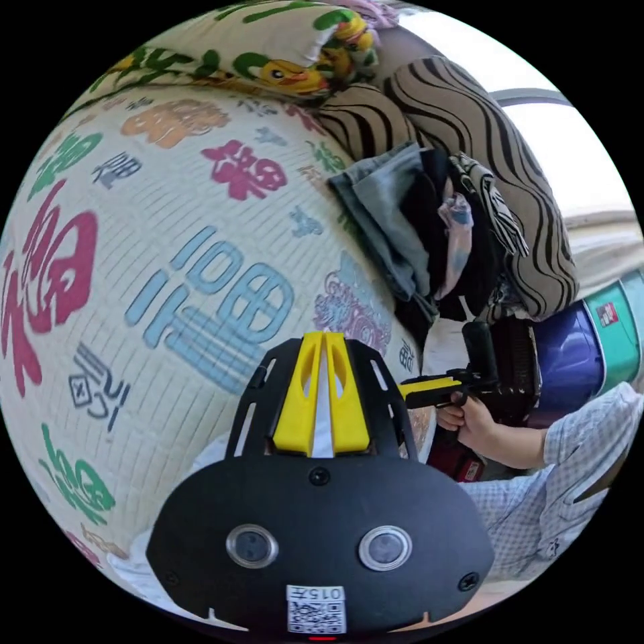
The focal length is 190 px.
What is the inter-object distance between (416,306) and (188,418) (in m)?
0.375

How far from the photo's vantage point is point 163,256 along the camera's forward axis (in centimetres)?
11.3

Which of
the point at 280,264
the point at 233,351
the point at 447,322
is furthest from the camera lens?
the point at 447,322

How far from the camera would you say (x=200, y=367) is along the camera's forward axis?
126 mm

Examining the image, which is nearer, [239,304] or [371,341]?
[239,304]

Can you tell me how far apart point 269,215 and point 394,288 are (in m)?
0.224

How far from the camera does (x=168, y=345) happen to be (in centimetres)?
11.2

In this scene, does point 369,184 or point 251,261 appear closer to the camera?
point 251,261

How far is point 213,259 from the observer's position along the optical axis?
0.464 ft

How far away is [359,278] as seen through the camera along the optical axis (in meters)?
0.264

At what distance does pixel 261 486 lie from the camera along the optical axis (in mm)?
42

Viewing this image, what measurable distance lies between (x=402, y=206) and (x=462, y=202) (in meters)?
0.101

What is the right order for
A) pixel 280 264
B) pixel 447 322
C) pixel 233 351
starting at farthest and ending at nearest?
pixel 447 322
pixel 280 264
pixel 233 351

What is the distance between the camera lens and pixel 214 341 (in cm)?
13.6

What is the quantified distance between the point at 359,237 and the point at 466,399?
281mm

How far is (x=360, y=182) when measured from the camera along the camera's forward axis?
220mm

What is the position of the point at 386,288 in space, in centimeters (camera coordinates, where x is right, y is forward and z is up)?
(10.8, 30.8, 6.9)

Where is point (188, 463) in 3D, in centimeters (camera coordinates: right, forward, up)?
(-10.8, 10.2, -10.7)

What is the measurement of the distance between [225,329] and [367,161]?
1.068 ft

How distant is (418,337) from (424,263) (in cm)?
14.7

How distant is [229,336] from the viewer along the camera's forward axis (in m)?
0.144

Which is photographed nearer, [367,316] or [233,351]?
[233,351]

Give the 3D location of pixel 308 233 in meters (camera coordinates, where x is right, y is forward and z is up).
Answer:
(-0.018, 0.215, 0.118)
